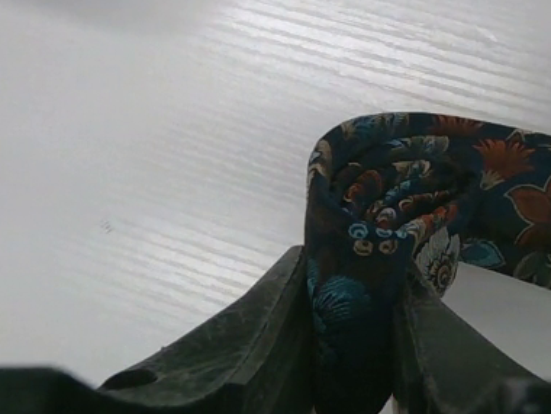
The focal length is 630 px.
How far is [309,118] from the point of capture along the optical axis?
220mm

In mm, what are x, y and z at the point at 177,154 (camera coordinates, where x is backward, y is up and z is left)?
(-231, 19, 34)

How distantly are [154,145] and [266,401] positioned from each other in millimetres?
177

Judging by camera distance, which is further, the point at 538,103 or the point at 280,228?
the point at 280,228

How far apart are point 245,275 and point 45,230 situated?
0.247 ft

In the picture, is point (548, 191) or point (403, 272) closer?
point (403, 272)

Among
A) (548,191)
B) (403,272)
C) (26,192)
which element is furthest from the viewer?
(26,192)

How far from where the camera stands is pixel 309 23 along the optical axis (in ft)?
0.71

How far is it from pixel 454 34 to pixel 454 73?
13 mm

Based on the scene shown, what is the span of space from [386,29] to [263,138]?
0.06 m

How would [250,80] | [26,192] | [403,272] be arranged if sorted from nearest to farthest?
[403,272] → [250,80] → [26,192]

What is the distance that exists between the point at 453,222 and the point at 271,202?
77mm

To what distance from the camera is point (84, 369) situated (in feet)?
0.81

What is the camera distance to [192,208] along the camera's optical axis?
0.23 meters

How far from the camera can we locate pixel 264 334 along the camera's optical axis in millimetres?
93

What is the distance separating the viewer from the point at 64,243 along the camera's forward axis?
0.797ft

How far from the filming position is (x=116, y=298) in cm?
24.1

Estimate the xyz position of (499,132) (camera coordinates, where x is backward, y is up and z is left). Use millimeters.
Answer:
(-192, 24, -71)

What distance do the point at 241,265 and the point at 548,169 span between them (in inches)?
4.37

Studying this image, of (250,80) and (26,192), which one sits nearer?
(250,80)

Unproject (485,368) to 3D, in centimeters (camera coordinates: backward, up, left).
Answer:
(-7.6, -2.0, -2.6)

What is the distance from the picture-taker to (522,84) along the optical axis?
0.20 metres

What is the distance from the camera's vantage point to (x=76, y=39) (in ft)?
0.77
